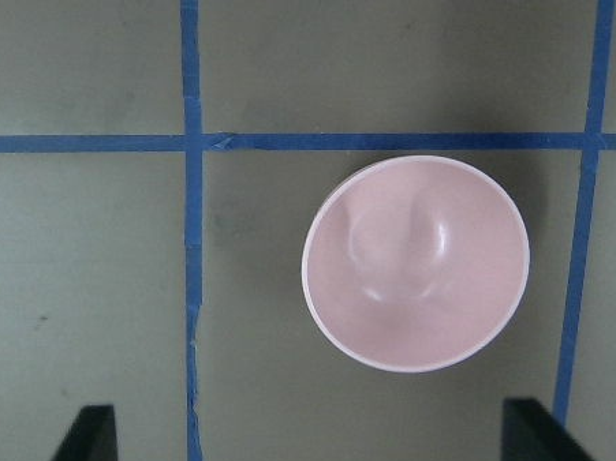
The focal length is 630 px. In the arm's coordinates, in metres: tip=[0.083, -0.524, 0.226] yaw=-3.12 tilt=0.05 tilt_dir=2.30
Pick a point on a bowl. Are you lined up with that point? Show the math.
Bowl: pixel (414, 263)
Going straight down, the gripper lands at: (268, 231)
Gap right in the image ≈ 0.089 m
Gap up in the image ≈ -0.023 m
Image right, in the arm's axes = (cos(yaw), sin(yaw)) = (cos(-3.12), sin(-3.12)) = (-1.000, -0.022)
Image up, in the arm's axes = (-sin(yaw), cos(yaw)) = (0.022, -1.000)
Move = gap right × image right + gap up × image up = 0.089 × (-1.000, -0.022) + (-0.023) × (0.022, -1.000) = (-0.090, 0.021) m
Goal = tip + move = (0.083, -0.524) + (-0.090, 0.021) = (-0.007, -0.503) m
Length of the move = √((-0.090)² + 0.021²) = 0.092 m
Lined up (within 0.02 m)? 0.092 ≥ 0.02, so no
